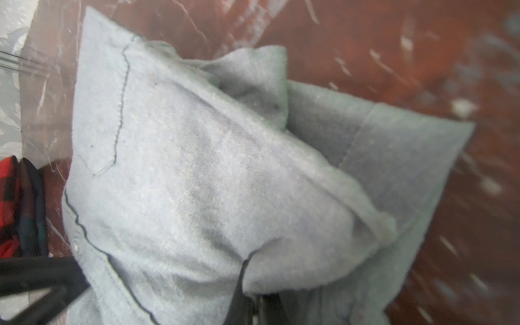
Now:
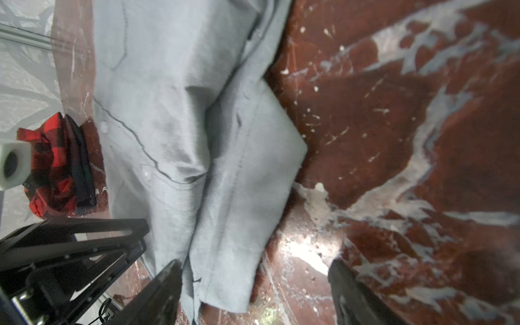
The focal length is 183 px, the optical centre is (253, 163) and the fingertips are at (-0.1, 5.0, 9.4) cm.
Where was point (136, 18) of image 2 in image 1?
[139, 125]
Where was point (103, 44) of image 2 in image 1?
[84, 134]
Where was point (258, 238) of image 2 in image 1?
out of view
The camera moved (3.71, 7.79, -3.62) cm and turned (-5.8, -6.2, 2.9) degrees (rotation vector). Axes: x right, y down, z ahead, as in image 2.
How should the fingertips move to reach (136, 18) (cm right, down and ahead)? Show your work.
Match in image 1: (139, 125)
Lens distortion: small
Corrected for the turn = (139, 125) rotated by (5.8, 6.2, -2.9) degrees = (160, 113)
Parallax in y = 113 − 18 = 95 px
Pixels from centre = 113 − 163 = -50 px
Depth = (focal length × move down − pixels from centre × move ahead) / parallax = (183 × 7.79 − (-50) × (-3.62)) / 95 = (1425.57 − 181) / 95 = 1244.57 / 95 = 13.1 cm
Right of the camera ≈ -8.4 cm
Down from the camera ≈ -9.8 cm
From the fingertips = (right, down, depth) − fingertips = (-8.4, -9.8, 13.1) − (-0.1, 5.0, 9.4) = (-8.3, -14.8, 3.7) cm
Between the fingers? no
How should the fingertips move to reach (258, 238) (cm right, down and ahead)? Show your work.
Match in image 1: out of view, so can't triangulate
Estimated depth ≈ 12.0 cm
Right of the camera ≈ 0.3 cm
Down from the camera ≈ 4.6 cm
From the fingertips = (right, down, depth) − fingertips = (0.3, 4.6, 12.0) − (-0.1, 5.0, 9.4) = (0.4, -0.4, 2.6) cm
Between the fingers? no
